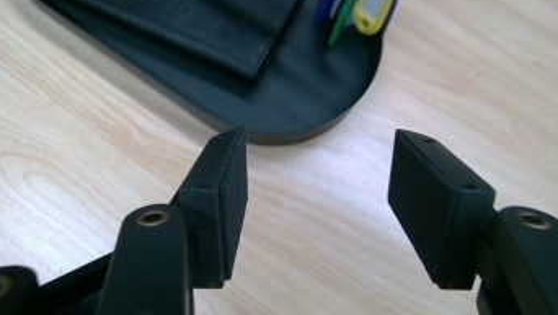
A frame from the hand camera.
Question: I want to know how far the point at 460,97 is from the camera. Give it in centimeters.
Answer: 26.9 cm

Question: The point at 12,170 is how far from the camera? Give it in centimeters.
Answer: 22.9 cm

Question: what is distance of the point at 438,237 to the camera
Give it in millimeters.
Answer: 80 mm

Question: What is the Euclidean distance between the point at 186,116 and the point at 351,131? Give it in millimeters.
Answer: 117 mm

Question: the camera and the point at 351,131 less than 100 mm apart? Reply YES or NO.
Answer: NO

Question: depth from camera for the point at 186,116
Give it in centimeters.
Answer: 24.7 cm

